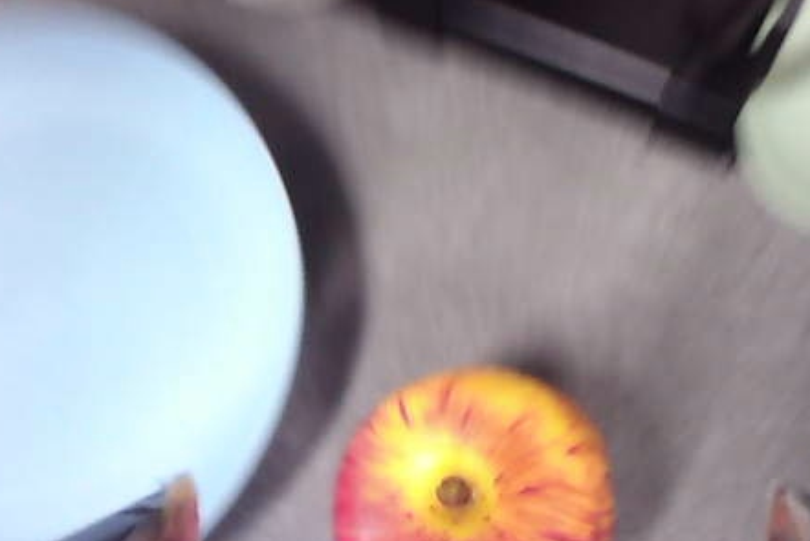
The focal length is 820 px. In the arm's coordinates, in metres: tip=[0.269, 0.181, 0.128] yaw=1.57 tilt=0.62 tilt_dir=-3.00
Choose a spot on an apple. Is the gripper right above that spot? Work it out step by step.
Apple: at (475, 507)
Where the gripper would land: (507, 515)
Gap right in the picture ≈ -0.007 m
Gap up in the picture ≈ 0.001 m
Picture right, in the arm's axes = (cos(yaw), sin(yaw)) = (cos(1.57), sin(1.57)) = (0.001, 1.000)
Picture up, in the arm's axes = (-sin(yaw), cos(yaw)) = (-1.000, 0.001)
Move = gap right × picture right + gap up × picture up = -0.007 × (0.001, 1.000) + 0.001 × (-1.000, 0.001) = (-0.001, -0.007) m
Target = tip + move = (0.269, 0.181) + (-0.001, -0.007) = (0.268, 0.174) m
Distance to move = √((-0.001)² + (-0.007)²) = 0.007 m
Lined up (within 0.02 m)? 0.007 < 0.02, so yes
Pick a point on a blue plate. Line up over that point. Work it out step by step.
Blue plate: at (96, 259)
Where the gripper would land: (507, 515)
Gap right in the picture ≈ -0.142 m
Gap up in the picture ≈ 0.085 m
Picture right, in the arm's axes = (cos(yaw), sin(yaw)) = (cos(1.57), sin(1.57)) = (0.001, 1.000)
Picture up, in the arm's axes = (-sin(yaw), cos(yaw)) = (-1.000, 0.001)
Move = gap right × picture right + gap up × picture up = -0.142 × (0.001, 1.000) + 0.085 × (-1.000, 0.001) = (-0.085, -0.142) m
Target = tip + move = (0.269, 0.181) + (-0.085, -0.142) = (0.184, 0.039) m
Distance to move = √((-0.085)² + (-0.142)²) = 0.165 m
Lined up before moving (within 0.02 m)? 0.165 ≥ 0.02, so no
